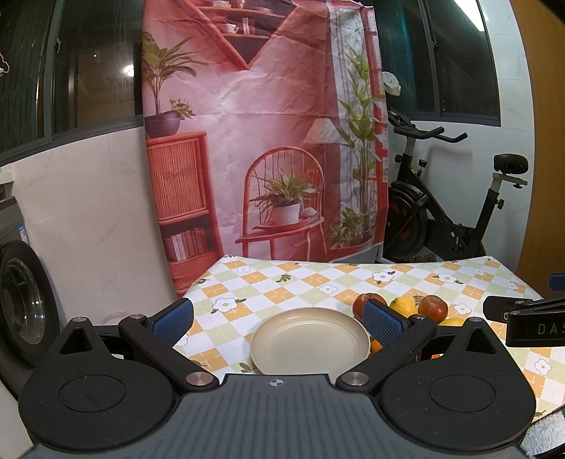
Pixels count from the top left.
I'd like the distance from the camera to the spot at pixel (181, 367). Reply in plain English.
Looks like 7 centimeters.

I want to know how far the plate @ (282, 339) is from the camera. Reply in plain English.
45 centimeters from the camera.

Work out how far the spot at pixel (93, 301) is from the camera's viewpoint. Reply in plain English.
105 centimeters.

